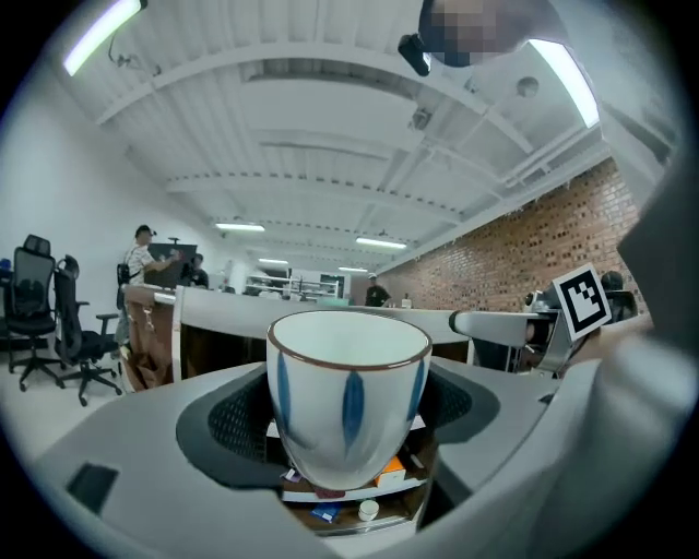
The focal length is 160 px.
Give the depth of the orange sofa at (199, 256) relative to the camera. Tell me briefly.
This image doesn't seem to have an orange sofa in it.
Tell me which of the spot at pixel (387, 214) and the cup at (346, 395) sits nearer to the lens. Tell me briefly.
The cup at (346, 395).
